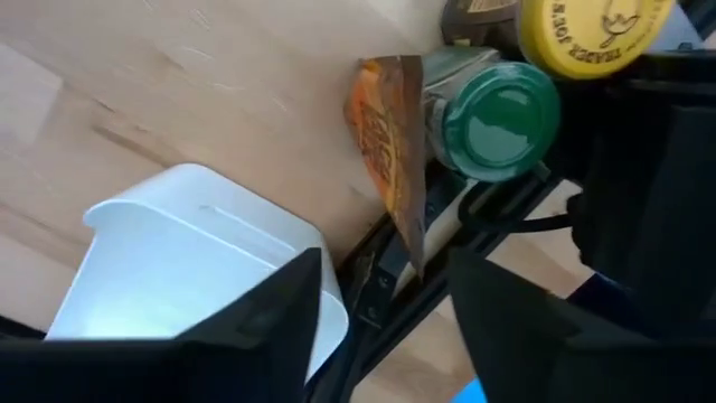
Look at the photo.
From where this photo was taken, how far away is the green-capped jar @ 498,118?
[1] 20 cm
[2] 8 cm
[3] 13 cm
[3]
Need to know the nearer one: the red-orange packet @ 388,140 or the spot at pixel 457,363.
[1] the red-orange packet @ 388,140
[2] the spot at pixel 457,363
[1]
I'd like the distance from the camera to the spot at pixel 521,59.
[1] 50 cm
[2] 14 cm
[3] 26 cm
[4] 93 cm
[2]
